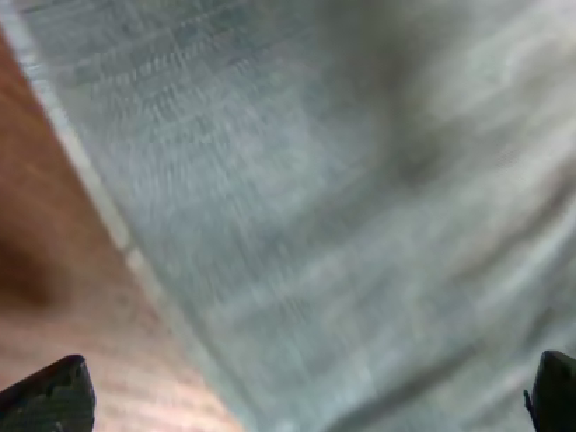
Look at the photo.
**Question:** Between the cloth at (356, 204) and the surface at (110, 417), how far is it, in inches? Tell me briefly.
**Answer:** Approximately 3.6 inches.

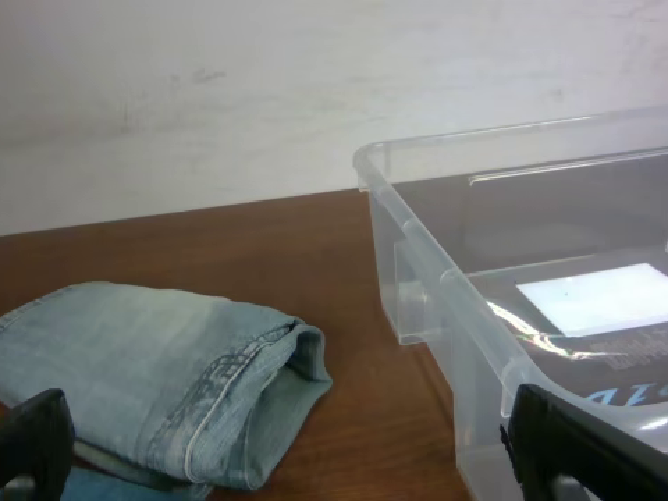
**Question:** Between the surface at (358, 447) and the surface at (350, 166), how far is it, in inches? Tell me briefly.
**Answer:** Approximately 16.7 inches.

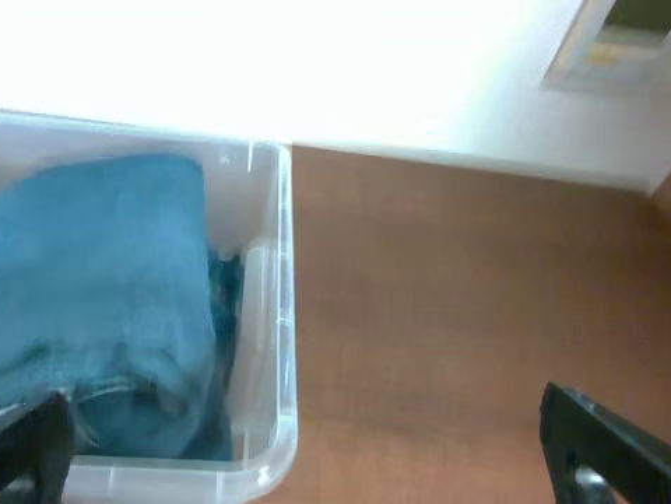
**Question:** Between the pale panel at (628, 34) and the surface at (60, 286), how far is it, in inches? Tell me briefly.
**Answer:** Approximately 25.2 inches.

